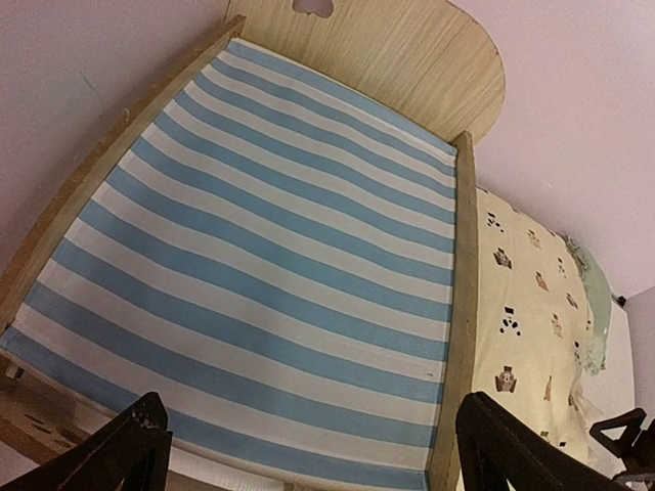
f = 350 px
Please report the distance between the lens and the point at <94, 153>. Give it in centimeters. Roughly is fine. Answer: 23cm
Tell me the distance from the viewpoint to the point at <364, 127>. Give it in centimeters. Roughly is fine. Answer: 40cm
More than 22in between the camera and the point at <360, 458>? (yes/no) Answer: no
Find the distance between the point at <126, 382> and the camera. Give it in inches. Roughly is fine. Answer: 8in
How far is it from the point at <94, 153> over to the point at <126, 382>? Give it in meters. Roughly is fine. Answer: 0.17m
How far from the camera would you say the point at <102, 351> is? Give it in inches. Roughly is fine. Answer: 8in
